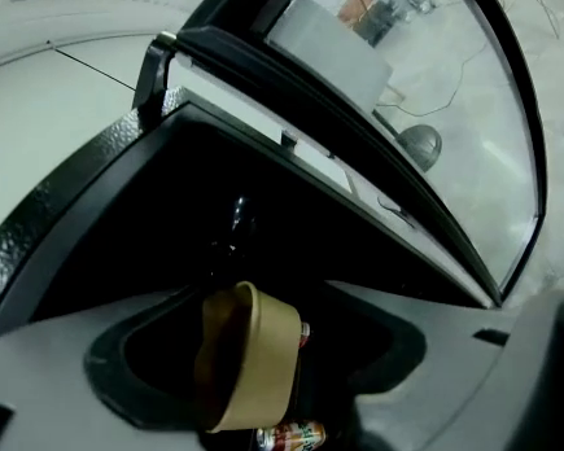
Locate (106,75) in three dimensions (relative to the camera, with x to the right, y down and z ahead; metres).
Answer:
(-1.206, -1.002, 0.778)

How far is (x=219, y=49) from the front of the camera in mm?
80

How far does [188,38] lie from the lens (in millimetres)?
72

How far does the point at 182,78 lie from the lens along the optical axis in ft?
4.42

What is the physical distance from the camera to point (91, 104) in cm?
64.4

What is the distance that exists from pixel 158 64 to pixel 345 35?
15.6cm

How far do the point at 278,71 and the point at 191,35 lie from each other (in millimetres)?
57

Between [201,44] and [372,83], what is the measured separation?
0.501 ft

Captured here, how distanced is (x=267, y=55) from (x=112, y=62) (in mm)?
1878

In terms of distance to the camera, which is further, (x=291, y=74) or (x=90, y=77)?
(x=90, y=77)

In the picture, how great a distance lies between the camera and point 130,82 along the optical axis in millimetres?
905

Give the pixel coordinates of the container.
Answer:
[253, 373]

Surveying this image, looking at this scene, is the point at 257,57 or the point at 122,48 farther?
the point at 122,48

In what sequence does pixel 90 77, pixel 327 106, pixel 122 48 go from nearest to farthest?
pixel 327 106 → pixel 90 77 → pixel 122 48

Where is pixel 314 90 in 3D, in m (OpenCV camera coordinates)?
(0.023, -0.083, 0.104)

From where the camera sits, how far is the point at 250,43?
0.08 metres

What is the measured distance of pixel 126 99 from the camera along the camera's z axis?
2.741 ft

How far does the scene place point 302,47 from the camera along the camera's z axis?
115 millimetres
